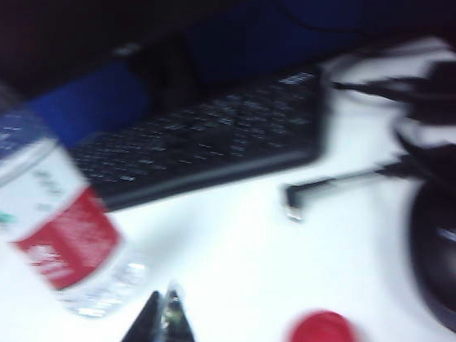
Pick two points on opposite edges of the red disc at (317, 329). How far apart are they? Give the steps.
Real size: about 2.7 cm
Endpoints: (294, 329), (352, 329)
Size in pixels = 352 - 294 = 58 px
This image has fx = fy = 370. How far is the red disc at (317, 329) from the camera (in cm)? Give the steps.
Distance = focal length * real size / size in pixels = 370 * 2.7 / 58 = 17.2 cm
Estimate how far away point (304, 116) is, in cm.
35.0
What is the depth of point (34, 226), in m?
0.241
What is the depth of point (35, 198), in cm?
23.8
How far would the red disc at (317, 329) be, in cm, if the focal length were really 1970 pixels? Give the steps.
Distance = focal length * real size / size in pixels = 1970 * 2.7 / 58 = 91.7 cm
